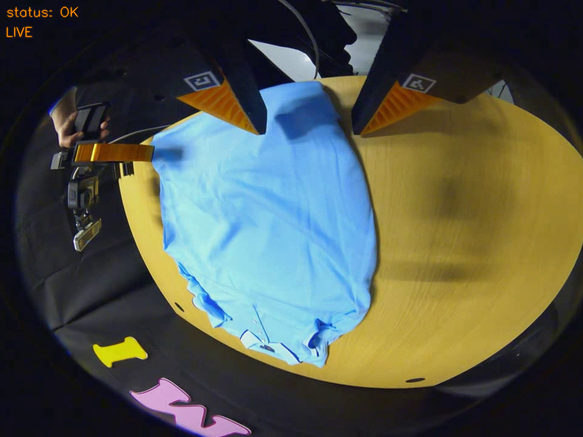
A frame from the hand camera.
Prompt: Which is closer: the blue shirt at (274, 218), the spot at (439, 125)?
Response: the spot at (439, 125)

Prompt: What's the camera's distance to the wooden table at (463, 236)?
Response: 12.1 centimetres

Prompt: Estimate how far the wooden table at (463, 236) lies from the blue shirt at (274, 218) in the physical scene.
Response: 18.5 centimetres

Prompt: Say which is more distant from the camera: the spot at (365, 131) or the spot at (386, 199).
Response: the spot at (386, 199)

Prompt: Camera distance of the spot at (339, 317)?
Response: 21.1 centimetres

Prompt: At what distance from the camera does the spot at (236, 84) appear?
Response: 7.6 centimetres

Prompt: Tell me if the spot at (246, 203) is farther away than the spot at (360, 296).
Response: yes

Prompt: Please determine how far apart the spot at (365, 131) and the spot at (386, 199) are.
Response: 6.3 centimetres

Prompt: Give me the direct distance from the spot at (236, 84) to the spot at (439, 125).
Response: 14.6 centimetres

